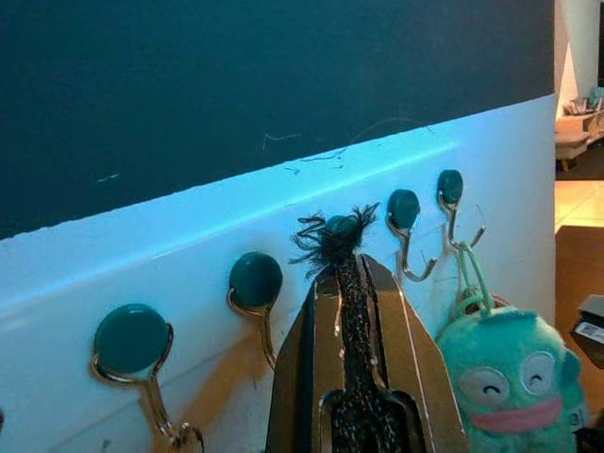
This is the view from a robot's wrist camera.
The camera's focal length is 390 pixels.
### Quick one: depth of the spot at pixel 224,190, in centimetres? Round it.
Roughly 13 cm.

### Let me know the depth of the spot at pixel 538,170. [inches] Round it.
12 in.

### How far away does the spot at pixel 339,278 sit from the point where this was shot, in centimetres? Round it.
Approximately 10 cm.

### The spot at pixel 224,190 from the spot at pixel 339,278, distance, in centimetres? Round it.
6 cm or so.

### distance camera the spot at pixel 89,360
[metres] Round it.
Around 0.11 m.

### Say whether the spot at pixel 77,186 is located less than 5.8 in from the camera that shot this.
Yes

